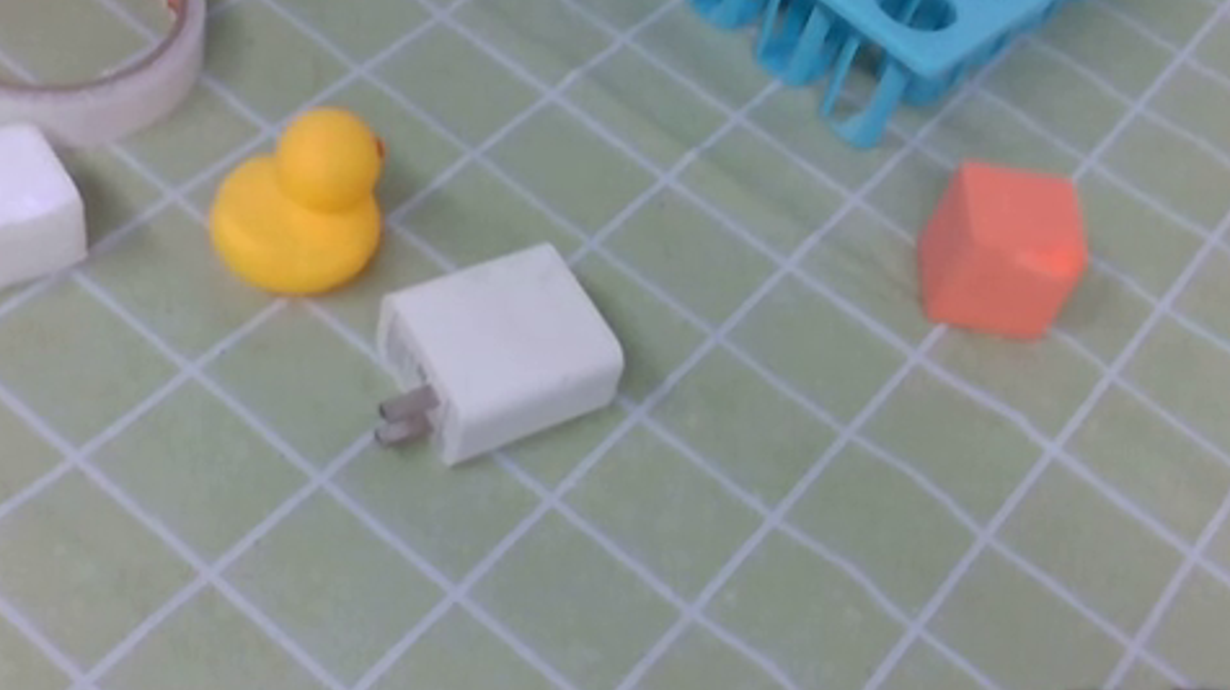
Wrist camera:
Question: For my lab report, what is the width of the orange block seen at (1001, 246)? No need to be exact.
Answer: 5 cm

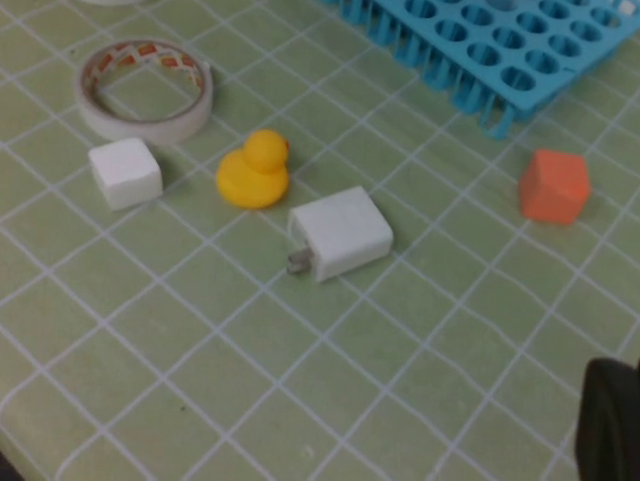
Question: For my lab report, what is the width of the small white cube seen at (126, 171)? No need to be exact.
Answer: 4 cm

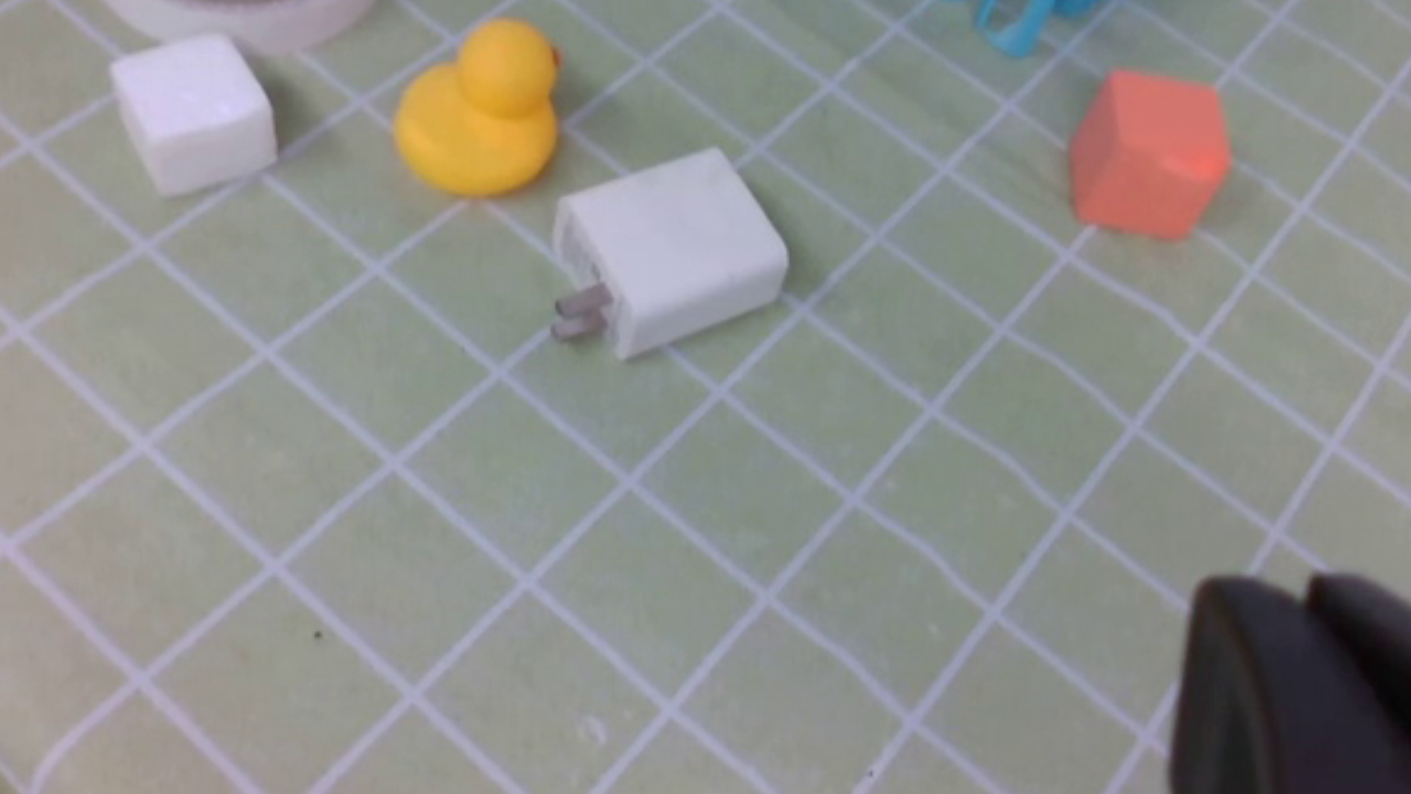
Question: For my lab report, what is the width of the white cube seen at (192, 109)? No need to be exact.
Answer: 4 cm

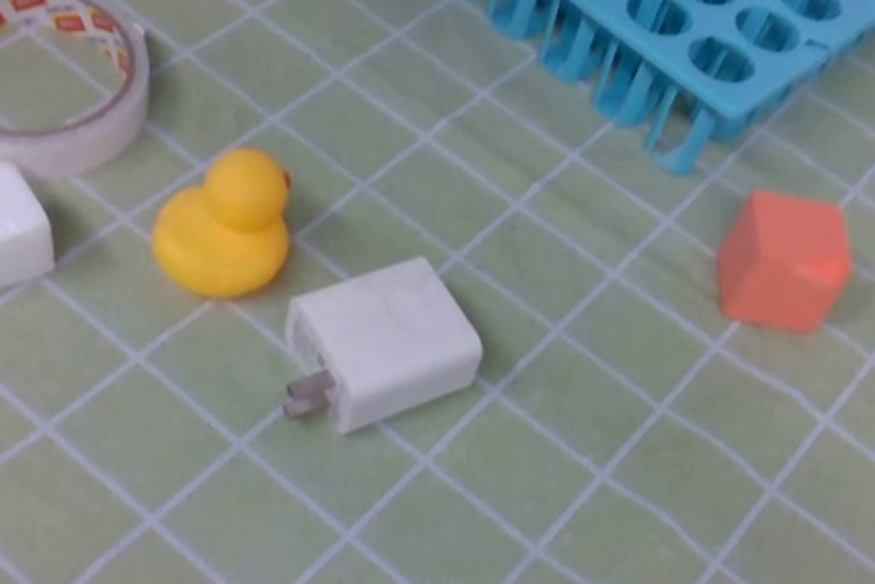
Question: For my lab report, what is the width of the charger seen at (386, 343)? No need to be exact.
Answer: 6 cm

